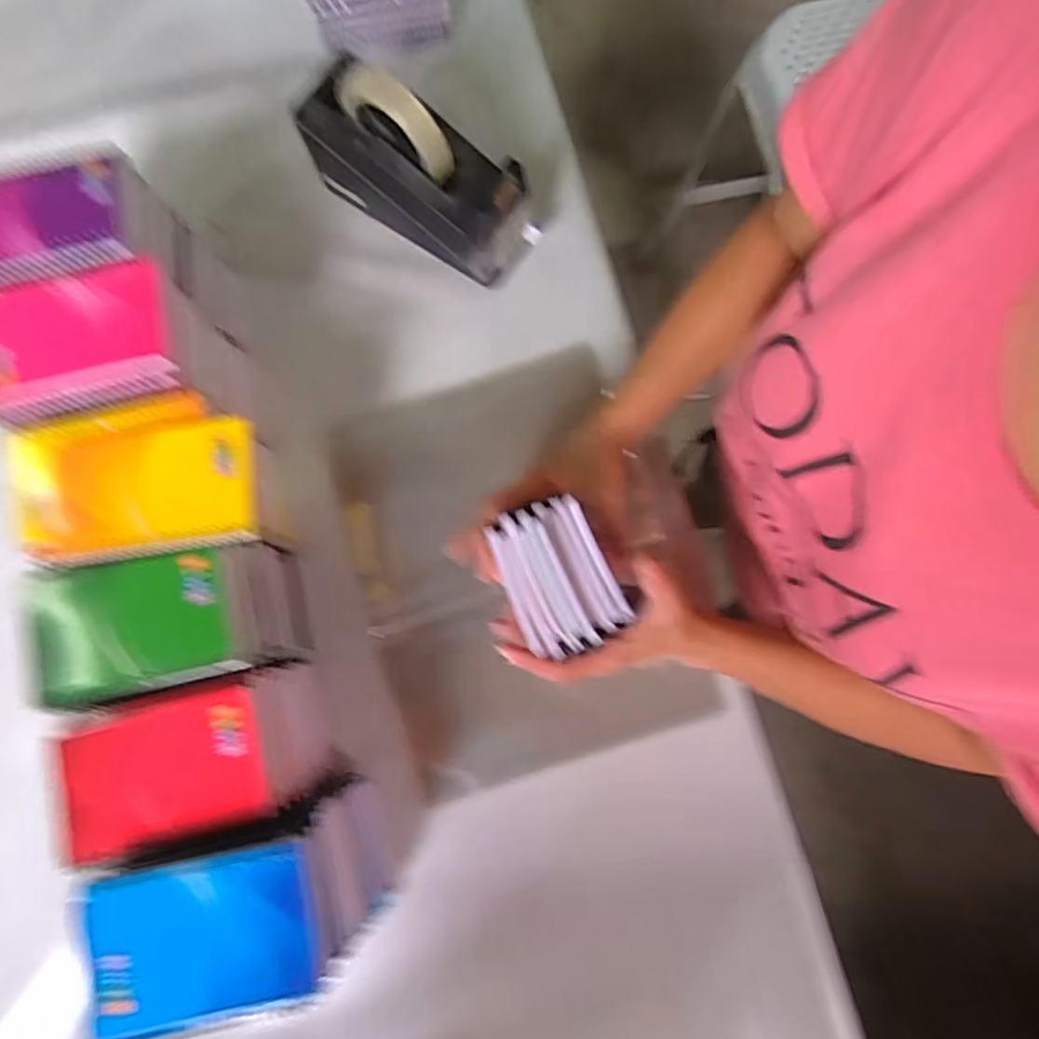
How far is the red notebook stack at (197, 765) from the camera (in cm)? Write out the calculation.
Endpoints: (58, 800), (327, 717)
Actual size ≈ 20.4 cm
Size in the image = √((327 − 58)² + (800 − 717)²) = 282 px
Focal length ≈ 600 px
Distance from the camera = focal length × actual size / size in the image = 600 × 20.4 / 282 = 43.4 cm
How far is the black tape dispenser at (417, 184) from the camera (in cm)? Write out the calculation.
Endpoints: (304, 98), (528, 251)
Actual size ≈ 23.3 cm
Size in the image = √((528 − 304)² + (251 − 98)²) = 271 px
Distance from the camera = focal length × actual size / size in the image = 600 × 23.3 / 271 = 51.6 cm
